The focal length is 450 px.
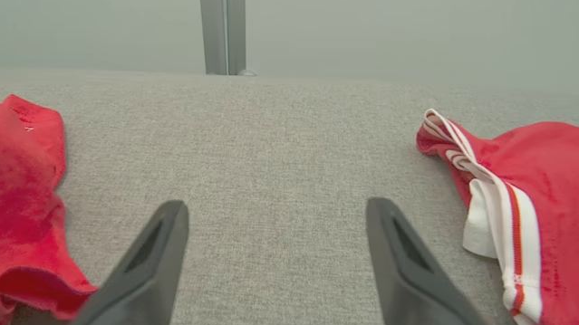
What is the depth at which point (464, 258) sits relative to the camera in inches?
9.81

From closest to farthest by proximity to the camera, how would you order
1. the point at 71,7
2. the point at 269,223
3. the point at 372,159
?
the point at 269,223, the point at 372,159, the point at 71,7

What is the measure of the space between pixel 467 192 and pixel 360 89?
0.613 feet

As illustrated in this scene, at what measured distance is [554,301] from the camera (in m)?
0.20

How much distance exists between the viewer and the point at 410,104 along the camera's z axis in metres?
0.41

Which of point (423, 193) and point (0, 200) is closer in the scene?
point (0, 200)

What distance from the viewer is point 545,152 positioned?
0.29m

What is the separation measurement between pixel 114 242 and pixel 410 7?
25.93 inches

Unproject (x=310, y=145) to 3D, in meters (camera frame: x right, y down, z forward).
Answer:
(0.015, -0.012, 0.334)

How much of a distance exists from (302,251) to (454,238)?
89 millimetres

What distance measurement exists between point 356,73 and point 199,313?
2.169 ft

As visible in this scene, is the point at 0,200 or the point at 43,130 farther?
the point at 43,130

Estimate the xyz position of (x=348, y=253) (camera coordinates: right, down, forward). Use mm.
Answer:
(32, 50, 245)

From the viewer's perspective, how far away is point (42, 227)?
8.72 inches

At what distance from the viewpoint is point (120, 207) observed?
0.26m

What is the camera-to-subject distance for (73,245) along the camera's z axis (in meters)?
0.23

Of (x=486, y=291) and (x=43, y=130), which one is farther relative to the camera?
(x=43, y=130)

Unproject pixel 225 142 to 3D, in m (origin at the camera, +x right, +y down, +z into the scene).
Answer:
(-0.048, -0.014, 0.328)

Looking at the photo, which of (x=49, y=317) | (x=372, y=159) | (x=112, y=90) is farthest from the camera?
(x=112, y=90)

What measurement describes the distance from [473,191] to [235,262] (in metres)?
0.14

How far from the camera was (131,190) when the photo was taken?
0.902ft

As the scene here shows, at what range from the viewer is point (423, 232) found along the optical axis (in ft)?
0.86

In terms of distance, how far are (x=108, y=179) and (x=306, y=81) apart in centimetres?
24.1
